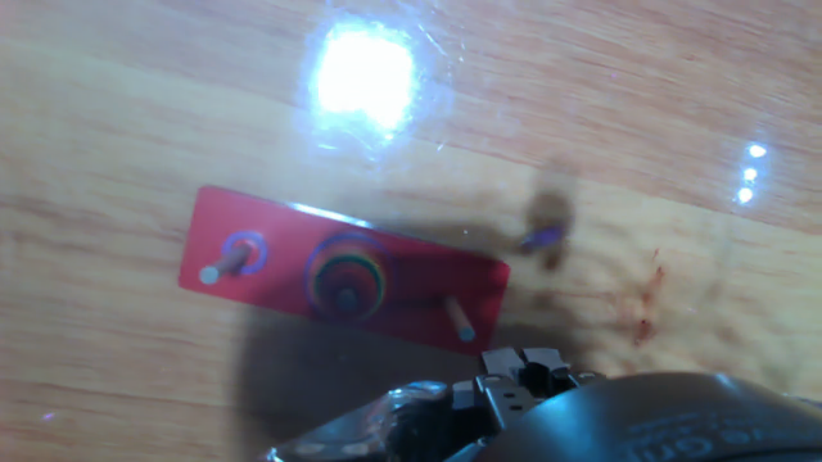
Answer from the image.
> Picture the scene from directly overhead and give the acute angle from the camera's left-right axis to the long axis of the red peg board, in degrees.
Around 15 deg
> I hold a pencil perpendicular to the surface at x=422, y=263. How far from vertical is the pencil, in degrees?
Around 1 deg
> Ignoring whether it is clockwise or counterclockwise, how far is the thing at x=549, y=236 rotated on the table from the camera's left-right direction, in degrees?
Around 14 deg
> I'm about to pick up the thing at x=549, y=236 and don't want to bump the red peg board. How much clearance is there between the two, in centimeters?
Around 1.5 centimetres
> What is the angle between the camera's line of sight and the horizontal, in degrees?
Around 81 deg
